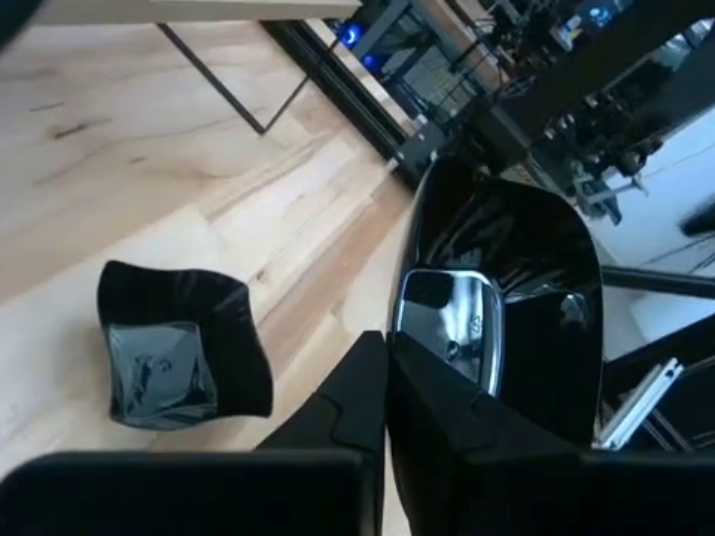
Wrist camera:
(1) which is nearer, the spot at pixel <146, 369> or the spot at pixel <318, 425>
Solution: spot at pixel <318, 425>
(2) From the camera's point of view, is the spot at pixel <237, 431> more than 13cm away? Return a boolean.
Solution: True
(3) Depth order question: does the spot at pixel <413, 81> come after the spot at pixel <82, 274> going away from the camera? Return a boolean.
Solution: True
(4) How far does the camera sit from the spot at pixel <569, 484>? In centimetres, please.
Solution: 3.6
